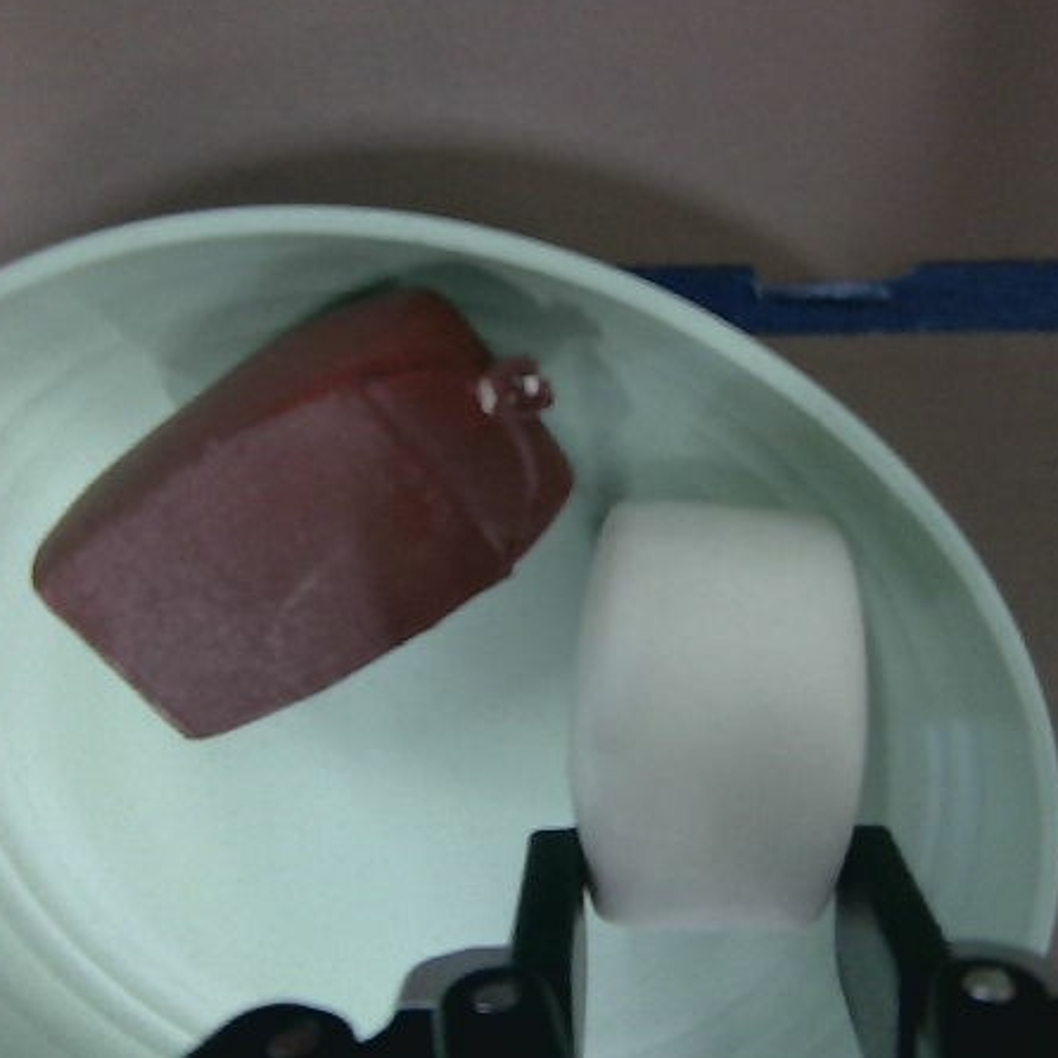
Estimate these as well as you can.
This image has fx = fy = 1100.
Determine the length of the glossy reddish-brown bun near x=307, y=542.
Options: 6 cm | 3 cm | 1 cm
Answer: 6 cm
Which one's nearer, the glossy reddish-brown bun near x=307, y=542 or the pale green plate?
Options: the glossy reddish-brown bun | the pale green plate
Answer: the glossy reddish-brown bun
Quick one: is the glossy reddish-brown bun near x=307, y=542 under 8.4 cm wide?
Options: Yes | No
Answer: Yes
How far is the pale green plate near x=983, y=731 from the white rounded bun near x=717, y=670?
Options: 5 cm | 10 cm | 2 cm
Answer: 5 cm
